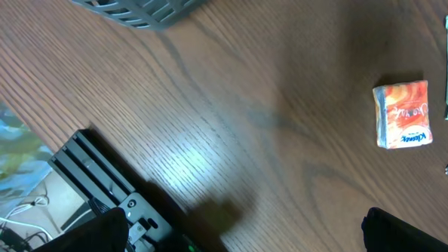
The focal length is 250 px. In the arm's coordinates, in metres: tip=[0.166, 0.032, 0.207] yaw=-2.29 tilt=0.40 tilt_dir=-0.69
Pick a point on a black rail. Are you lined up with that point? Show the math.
Black rail: pixel (114, 189)
Spot straight below the gripper: (244, 153)
Gap right in the picture ≈ -0.164 m
Gap up in the picture ≈ -0.047 m
Picture right, in the arm's axes = (cos(yaw), sin(yaw)) = (cos(-2.29), sin(-2.29)) = (-0.659, -0.752)
Picture up, in the arm's axes = (-sin(yaw), cos(yaw)) = (0.752, -0.659)
Move = gap right × picture right + gap up × picture up = -0.164 × (-0.659, -0.752) + (-0.047) × (0.752, -0.659) = (0.073, 0.154) m
Target = tip + move = (0.166, 0.032) + (0.073, 0.154) = (0.239, 0.186) m
Length of the move = √(0.073² + 0.154²) = 0.170 m
Lined up (within 0.02 m)? 0.170 ≥ 0.02, so no
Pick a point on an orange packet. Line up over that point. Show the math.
Orange packet: pixel (403, 113)
Spot straight below the gripper: (244, 153)
Gap right in the picture ≈ 0.176 m
Gap up in the picture ≈ 0.052 m
Picture right, in the arm's axes = (cos(yaw), sin(yaw)) = (cos(-2.29), sin(-2.29)) = (-0.659, -0.752)
Picture up, in the arm's axes = (-sin(yaw), cos(yaw)) = (0.752, -0.659)
Move = gap right × picture right + gap up × picture up = 0.176 × (-0.659, -0.752) + 0.052 × (0.752, -0.659) = (-0.077, -0.167) m
Target = tip + move = (0.166, 0.032) + (-0.077, -0.167) = (0.089, -0.135) m
Length of the move = √((-0.077)² + (-0.167)²) = 0.184 m
Lined up already (within 0.02 m)? 0.184 ≥ 0.02, so no
